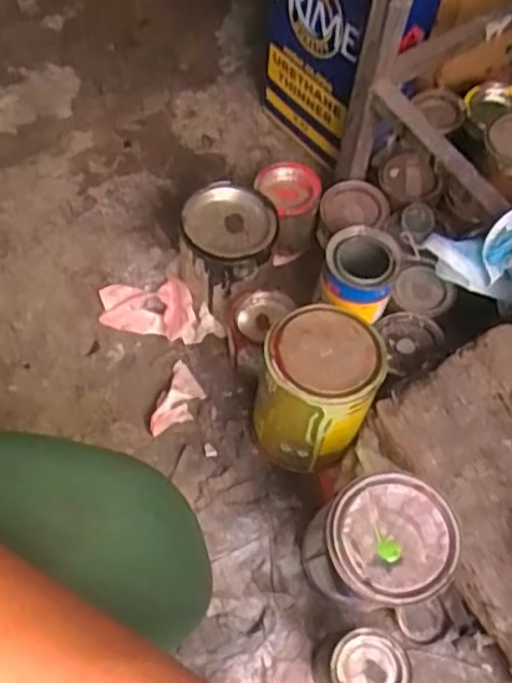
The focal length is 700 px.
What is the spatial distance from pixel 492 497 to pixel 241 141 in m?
0.53

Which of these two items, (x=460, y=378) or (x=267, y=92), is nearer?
(x=460, y=378)

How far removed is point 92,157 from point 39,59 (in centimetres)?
20.8

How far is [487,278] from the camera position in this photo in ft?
2.05

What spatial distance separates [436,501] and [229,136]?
53.8cm

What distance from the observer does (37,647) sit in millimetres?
233

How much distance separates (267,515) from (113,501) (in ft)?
1.13

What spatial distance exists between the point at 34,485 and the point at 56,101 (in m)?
0.71

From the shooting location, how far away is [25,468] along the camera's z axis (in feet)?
1.10

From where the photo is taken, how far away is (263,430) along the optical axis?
664 millimetres

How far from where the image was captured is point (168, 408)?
70.2 centimetres

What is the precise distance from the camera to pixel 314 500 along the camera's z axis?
0.67m

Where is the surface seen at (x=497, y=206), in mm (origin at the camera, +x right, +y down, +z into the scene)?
(205, -113, 624)

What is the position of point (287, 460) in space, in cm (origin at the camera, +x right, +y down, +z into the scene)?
(3.0, 11.7, 67.8)

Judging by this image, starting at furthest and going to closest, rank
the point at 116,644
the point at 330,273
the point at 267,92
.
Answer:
the point at 267,92, the point at 330,273, the point at 116,644

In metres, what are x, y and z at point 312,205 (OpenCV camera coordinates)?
(0.058, -0.143, 0.766)

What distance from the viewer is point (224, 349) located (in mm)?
762

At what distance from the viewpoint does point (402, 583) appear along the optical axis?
52.7cm

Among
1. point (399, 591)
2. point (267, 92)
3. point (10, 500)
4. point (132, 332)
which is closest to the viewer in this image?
point (10, 500)

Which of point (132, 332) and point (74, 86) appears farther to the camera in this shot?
point (74, 86)

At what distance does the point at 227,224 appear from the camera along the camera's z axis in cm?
70.1

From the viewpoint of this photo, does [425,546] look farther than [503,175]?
No

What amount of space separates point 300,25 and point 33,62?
1.334 ft
